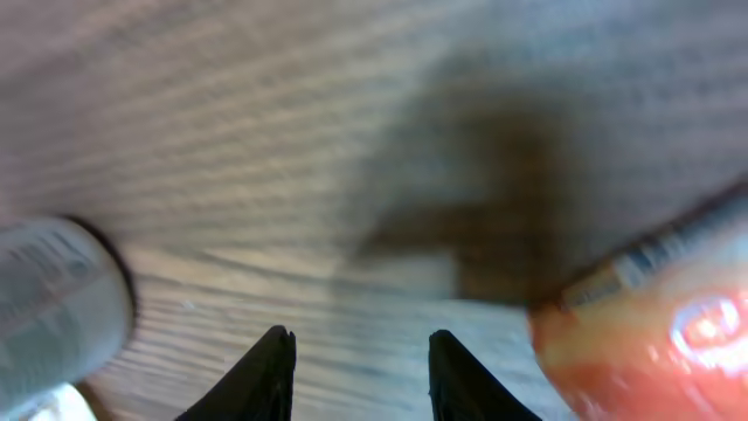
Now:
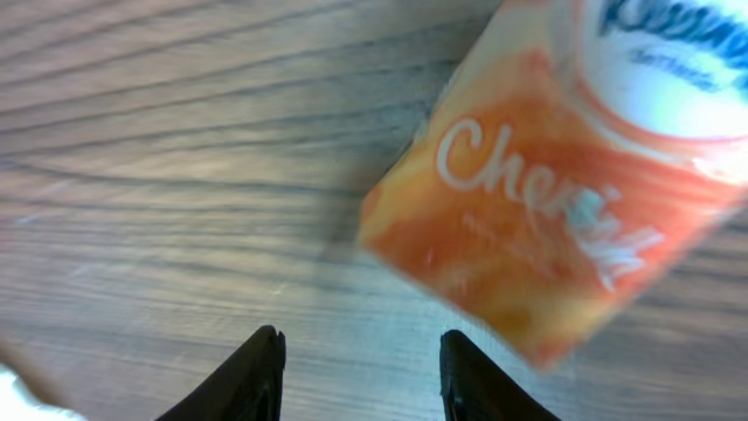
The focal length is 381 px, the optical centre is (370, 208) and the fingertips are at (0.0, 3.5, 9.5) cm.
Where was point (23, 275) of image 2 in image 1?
[176, 356]
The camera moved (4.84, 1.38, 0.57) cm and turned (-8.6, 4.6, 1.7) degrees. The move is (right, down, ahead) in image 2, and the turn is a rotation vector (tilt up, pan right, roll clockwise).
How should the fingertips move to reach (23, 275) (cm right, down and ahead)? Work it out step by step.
Same point in image 1: (176, 356)
Lens distortion: small
Corrected for the turn = (176, 356) rotated by (8.6, -4.6, -1.7) degrees = (150, 304)
Shift in x = 150 - 23 = 127 px
Pixels from centre = 150 - 370 = -220 px
Depth = (focal length × move right - pixels from centre × move ahead) / shift = (381 × 4.84 - (-220) × 0.57) / 127 = (1844.04 - (-125.4)) / 127 = 1969.44 / 127 = 15.5 cm
Right of the camera ≈ -14.3 cm
Down from the camera ≈ 2.7 cm
Offset = (right, down, depth) - fingertips = (-14.3, 2.7, 15.5) - (0.0, 3.5, 9.5) = (-14.3, -0.8, 6.0) cm
Between the fingers? no
